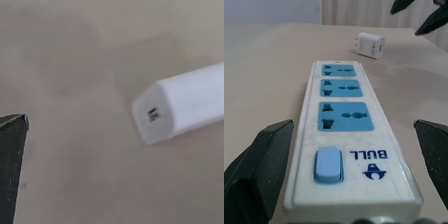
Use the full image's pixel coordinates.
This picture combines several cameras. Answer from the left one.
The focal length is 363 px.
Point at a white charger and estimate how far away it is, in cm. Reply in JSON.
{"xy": [196, 102], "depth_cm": 14.4}
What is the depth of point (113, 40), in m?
0.18
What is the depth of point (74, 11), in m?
0.18
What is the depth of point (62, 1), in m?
0.18
